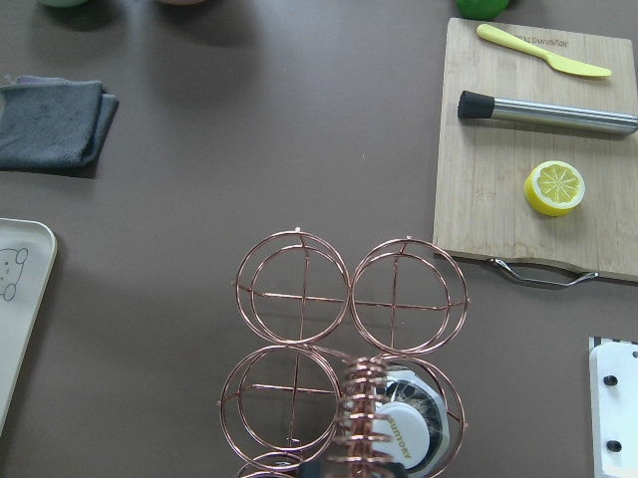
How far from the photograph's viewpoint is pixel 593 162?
21.32 inches

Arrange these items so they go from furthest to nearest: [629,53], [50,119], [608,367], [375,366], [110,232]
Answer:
[629,53], [50,119], [110,232], [608,367], [375,366]

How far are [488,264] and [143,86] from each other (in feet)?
1.558

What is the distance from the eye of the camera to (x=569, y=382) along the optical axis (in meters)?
0.465

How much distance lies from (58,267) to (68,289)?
0.095ft

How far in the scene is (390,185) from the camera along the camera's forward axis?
543mm

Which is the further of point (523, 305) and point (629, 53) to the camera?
point (629, 53)

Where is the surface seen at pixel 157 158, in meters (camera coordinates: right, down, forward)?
(-0.194, -0.099, 0.554)

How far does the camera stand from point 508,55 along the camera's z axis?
0.601 m

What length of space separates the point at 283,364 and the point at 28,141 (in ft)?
1.318

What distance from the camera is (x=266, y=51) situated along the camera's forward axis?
0.612 m

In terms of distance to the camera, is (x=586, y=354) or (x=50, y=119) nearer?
(x=586, y=354)

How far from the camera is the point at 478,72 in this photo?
591mm

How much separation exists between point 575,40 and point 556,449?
0.509 m

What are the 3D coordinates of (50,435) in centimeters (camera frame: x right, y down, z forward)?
(-26.0, 18.8, 44.6)

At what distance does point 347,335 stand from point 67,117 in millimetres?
425

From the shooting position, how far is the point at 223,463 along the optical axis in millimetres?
439

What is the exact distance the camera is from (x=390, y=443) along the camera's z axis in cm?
31.8

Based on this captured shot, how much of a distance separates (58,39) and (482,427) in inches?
27.56

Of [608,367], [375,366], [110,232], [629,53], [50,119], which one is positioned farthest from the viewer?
[629,53]

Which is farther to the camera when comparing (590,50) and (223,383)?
(590,50)

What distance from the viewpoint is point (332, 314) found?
0.489 m

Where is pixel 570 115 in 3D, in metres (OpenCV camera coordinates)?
(0.291, -0.147, 0.536)
